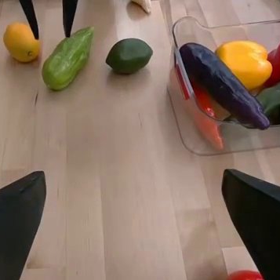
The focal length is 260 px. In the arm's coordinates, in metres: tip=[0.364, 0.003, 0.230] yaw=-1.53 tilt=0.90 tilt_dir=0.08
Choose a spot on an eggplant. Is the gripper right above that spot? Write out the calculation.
Eggplant: at (220, 78)
Going straight down, the gripper lands at: (123, 256)
Error right in the picture: about 0.124 m
Error up in the picture: about 0.190 m
Picture right, in the arm's axes = (cos(yaw), sin(yaw)) = (cos(-1.53), sin(-1.53)) = (0.041, -0.999)
Picture up, in the arm's axes = (-sin(yaw), cos(yaw)) = (0.999, 0.041)
Move = error right * picture right + error up * picture up = 0.124 * (0.041, -0.999) + 0.190 * (0.999, 0.041) = (0.195, -0.116) m
Goal = tip + move = (0.364, 0.003) + (0.195, -0.116) = (0.559, -0.113) m
Length of the move = sqrt(0.195^2 + (-0.116)^2) = 0.227 m
Lined up (within 0.02 m)? 0.227 >= 0.02, so no
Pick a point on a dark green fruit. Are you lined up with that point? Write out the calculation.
Dark green fruit: at (129, 54)
Going straight down, the gripper lands at: (123, 256)
Error right in the picture: about 0.016 m
Error up in the picture: about 0.283 m
Picture right, in the arm's axes = (cos(yaw), sin(yaw)) = (cos(-1.53), sin(-1.53)) = (0.041, -0.999)
Picture up, in the arm's axes = (-sin(yaw), cos(yaw)) = (0.999, 0.041)
Move = error right * picture right + error up * picture up = 0.016 * (0.041, -0.999) + 0.283 * (0.999, 0.041) = (0.283, -0.004) m
Goal = tip + move = (0.364, 0.003) + (0.283, -0.004) = (0.647, -0.001) m
Length of the move = sqrt(0.283^2 + (-0.004)^2) = 0.283 m
Lined up (within 0.02 m)? 0.283 >= 0.02, so no
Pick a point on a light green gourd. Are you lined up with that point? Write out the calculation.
Light green gourd: at (65, 57)
Going straight down, the gripper lands at: (123, 256)
Error right in the picture: about -0.084 m
Error up in the picture: about 0.281 m
Picture right, in the arm's axes = (cos(yaw), sin(yaw)) = (cos(-1.53), sin(-1.53)) = (0.041, -0.999)
Picture up, in the arm's axes = (-sin(yaw), cos(yaw)) = (0.999, 0.041)
Move = error right * picture right + error up * picture up = -0.084 * (0.041, -0.999) + 0.281 * (0.999, 0.041) = (0.277, 0.095) m
Goal = tip + move = (0.364, 0.003) + (0.277, 0.095) = (0.641, 0.098) m
Length of the move = sqrt(0.277^2 + 0.095^2) = 0.293 m
Lined up (within 0.02 m)? 0.293 >= 0.02, so no
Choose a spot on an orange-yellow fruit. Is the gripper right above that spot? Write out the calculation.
Orange-yellow fruit: at (23, 41)
Going straight down, the gripper lands at: (123, 256)
Error right in the picture: about -0.158 m
Error up in the picture: about 0.322 m
Picture right, in the arm's axes = (cos(yaw), sin(yaw)) = (cos(-1.53), sin(-1.53)) = (0.041, -0.999)
Picture up, in the arm's axes = (-sin(yaw), cos(yaw)) = (0.999, 0.041)
Move = error right * picture right + error up * picture up = -0.158 * (0.041, -0.999) + 0.322 * (0.999, 0.041) = (0.315, 0.171) m
Goal = tip + move = (0.364, 0.003) + (0.315, 0.171) = (0.679, 0.174) m
Length of the move = sqrt(0.315^2 + 0.171^2) = 0.358 m
Lined up (within 0.02 m)? 0.358 >= 0.02, so no
